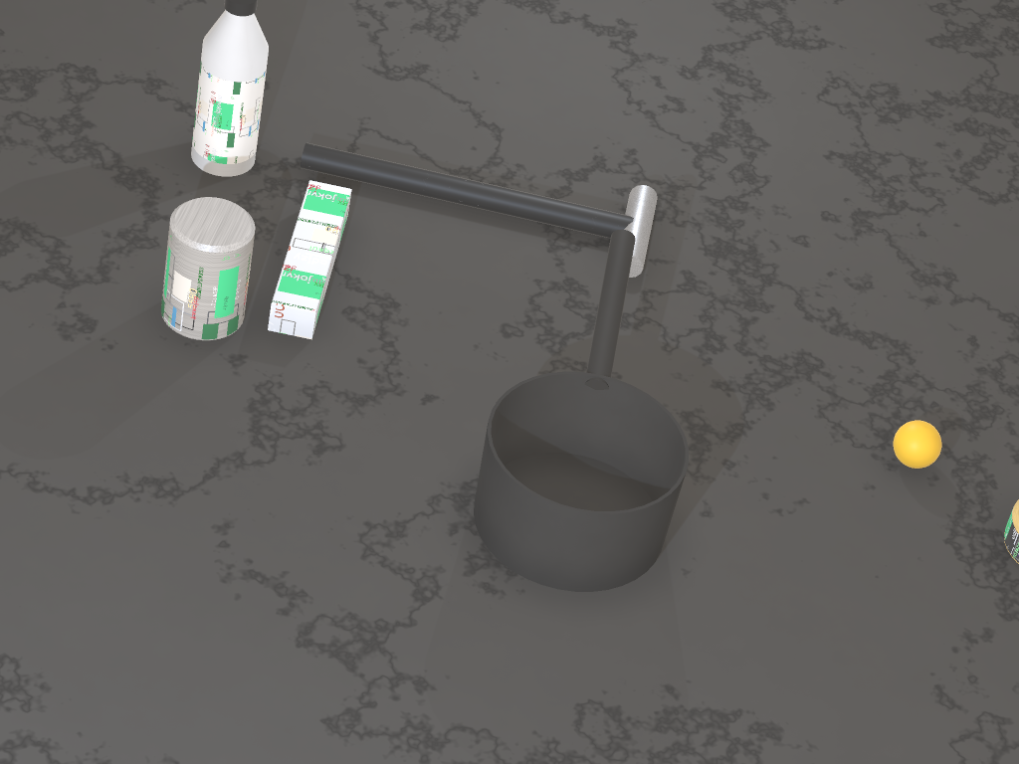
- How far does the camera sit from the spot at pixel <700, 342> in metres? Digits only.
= 2.67
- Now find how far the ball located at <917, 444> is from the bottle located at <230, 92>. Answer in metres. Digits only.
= 0.70
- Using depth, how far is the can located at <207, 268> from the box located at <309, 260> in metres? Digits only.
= 0.14
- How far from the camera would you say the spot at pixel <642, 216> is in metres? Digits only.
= 2.75
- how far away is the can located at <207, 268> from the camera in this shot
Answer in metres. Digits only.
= 2.51
